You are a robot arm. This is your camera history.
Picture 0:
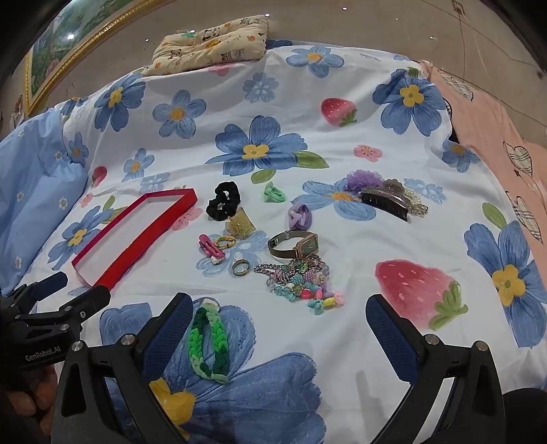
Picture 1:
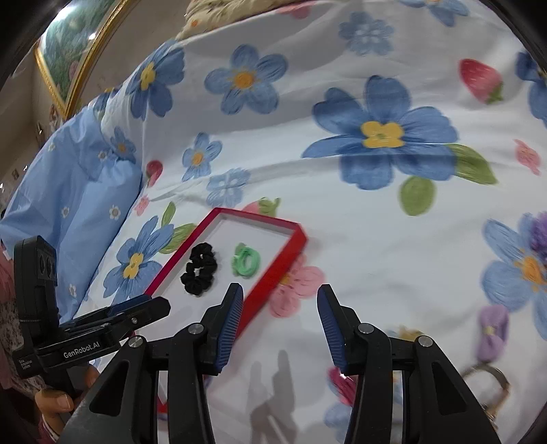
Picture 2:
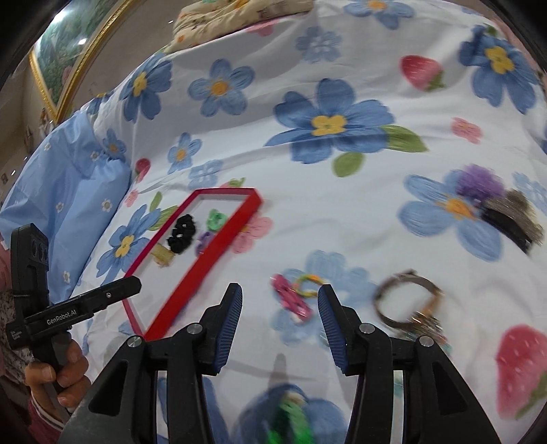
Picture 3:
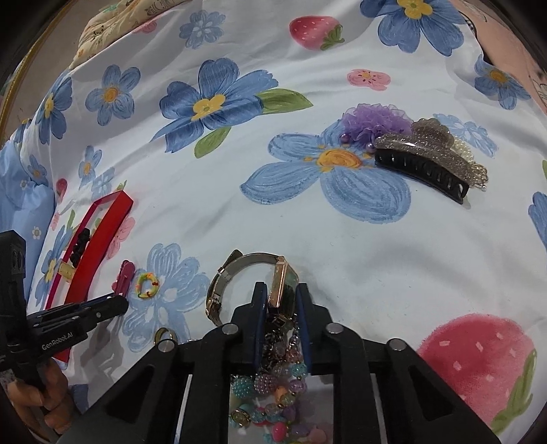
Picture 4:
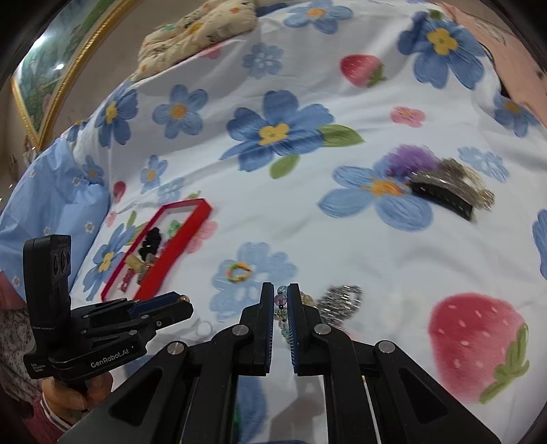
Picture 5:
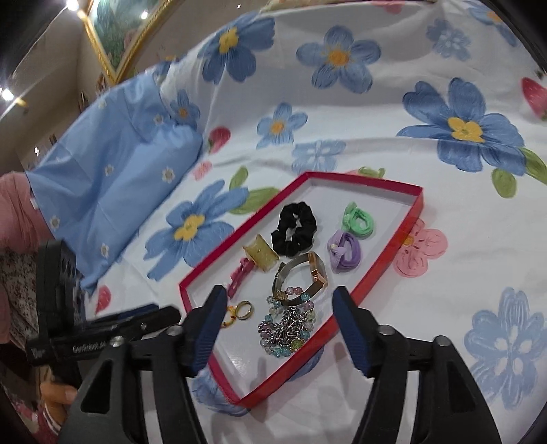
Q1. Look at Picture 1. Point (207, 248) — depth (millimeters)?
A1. around 319 millimetres

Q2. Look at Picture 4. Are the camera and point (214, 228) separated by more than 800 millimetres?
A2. no

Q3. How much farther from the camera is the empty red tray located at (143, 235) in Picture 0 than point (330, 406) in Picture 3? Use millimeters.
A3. 233 millimetres

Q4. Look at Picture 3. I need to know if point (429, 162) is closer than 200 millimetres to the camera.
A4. yes

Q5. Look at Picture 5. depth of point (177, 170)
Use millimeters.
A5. around 619 millimetres

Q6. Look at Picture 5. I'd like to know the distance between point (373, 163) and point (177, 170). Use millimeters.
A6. around 587 millimetres

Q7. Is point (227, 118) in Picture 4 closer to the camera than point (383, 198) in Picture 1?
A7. no

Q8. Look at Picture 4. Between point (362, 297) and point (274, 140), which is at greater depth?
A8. point (274, 140)

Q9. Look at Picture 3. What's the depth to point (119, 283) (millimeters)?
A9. around 167 millimetres

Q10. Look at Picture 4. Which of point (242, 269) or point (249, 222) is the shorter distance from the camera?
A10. point (242, 269)

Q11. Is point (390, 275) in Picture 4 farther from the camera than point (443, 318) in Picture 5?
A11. yes

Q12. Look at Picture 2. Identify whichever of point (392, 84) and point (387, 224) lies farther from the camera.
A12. point (392, 84)

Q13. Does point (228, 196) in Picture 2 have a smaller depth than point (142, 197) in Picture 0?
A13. yes

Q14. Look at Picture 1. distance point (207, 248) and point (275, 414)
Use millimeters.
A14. around 253 millimetres

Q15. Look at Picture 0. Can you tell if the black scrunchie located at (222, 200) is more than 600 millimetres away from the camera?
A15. no

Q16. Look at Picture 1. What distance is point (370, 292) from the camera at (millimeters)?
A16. around 185 millimetres

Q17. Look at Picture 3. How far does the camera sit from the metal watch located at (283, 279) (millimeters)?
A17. around 122 millimetres

